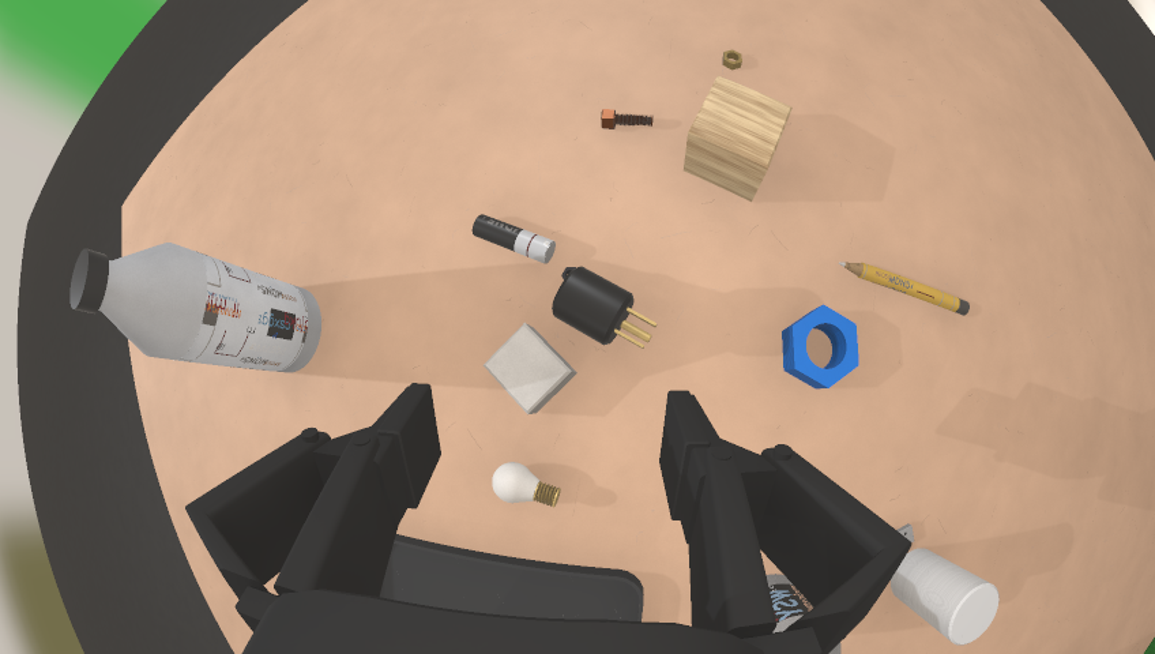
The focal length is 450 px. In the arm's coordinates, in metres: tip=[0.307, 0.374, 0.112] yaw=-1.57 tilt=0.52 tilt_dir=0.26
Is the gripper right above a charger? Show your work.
Charger: pixel (597, 308)
Going straight down, the gripper lands at: (595, 410)
Error right in the picture ≈ 0.003 m
Error up in the picture ≈ 0.052 m
Picture right, in the arm's axes = (cos(yaw), sin(yaw)) = (cos(-1.57), sin(-1.57)) = (0.001, -1.000)
Picture up, in the arm's axes = (-sin(yaw), cos(yaw)) = (1.000, 0.001)
Move = error right × picture right + error up × picture up = 0.003 × (0.001, -1.000) + 0.052 × (1.000, 0.001) = (0.052, -0.003) m
Target = tip + move = (0.307, 0.374) + (0.052, -0.003) = (0.359, 0.371) m
Distance to move = √(0.052² + (-0.003)²) = 0.052 m
Lined up (within 0.02 m)? 0.052 ≥ 0.02, so no
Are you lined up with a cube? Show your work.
Cube: pixel (734, 138)
Going straight down, the gripper lands at: (595, 410)
Error right in the picture ≈ 0.076 m
Error up in the picture ≈ 0.139 m
Picture right, in the arm's axes = (cos(yaw), sin(yaw)) = (cos(-1.57), sin(-1.57)) = (0.001, -1.000)
Picture up, in the arm's axes = (-sin(yaw), cos(yaw)) = (1.000, 0.001)
Move = error right × picture right + error up × picture up = 0.076 × (0.001, -1.000) + 0.139 × (1.000, 0.001) = (0.139, -0.076) m
Target = tip + move = (0.307, 0.374) + (0.139, -0.076) = (0.446, 0.298) m
Distance to move = √(0.139² + (-0.076)²) = 0.158 m
Lined up (within 0.02 m)? 0.158 ≥ 0.02, so no
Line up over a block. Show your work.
Block: pixel (529, 369)
Going straight down, the gripper lands at: (595, 410)
Error right in the picture ≈ -0.033 m
Error up in the picture ≈ 0.021 m
Picture right, in the arm's axes = (cos(yaw), sin(yaw)) = (cos(-1.57), sin(-1.57)) = (0.001, -1.000)
Picture up, in the arm's axes = (-sin(yaw), cos(yaw)) = (1.000, 0.001)
Move = error right × picture right + error up × picture up = -0.033 × (0.001, -1.000) + 0.021 × (1.000, 0.001) = (0.021, 0.033) m
Target = tip + move = (0.307, 0.374) + (0.021, 0.033) = (0.328, 0.407) m
Distance to move = √(0.021² + 0.033²) = 0.039 m
Lined up before moving (within 0.02 m)? 0.039 ≥ 0.02, so no
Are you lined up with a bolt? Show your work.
Bolt: pixel (623, 119)
Going straight down, the gripper lands at: (595, 410)
Error right in the picture ≈ 0.016 m
Error up in the picture ≈ 0.177 m
Picture right, in the arm's axes = (cos(yaw), sin(yaw)) = (cos(-1.57), sin(-1.57)) = (0.001, -1.000)
Picture up, in the arm's axes = (-sin(yaw), cos(yaw)) = (1.000, 0.001)
Move = error right × picture right + error up × picture up = 0.016 × (0.001, -1.000) + 0.177 × (1.000, 0.001) = (0.177, -0.016) m
Target = tip + move = (0.307, 0.374) + (0.177, -0.016) = (0.484, 0.358) m
Distance to move = √(0.177² + (-0.016)²) = 0.178 m
Lined up (within 0.02 m)? 0.178 ≥ 0.02, so no
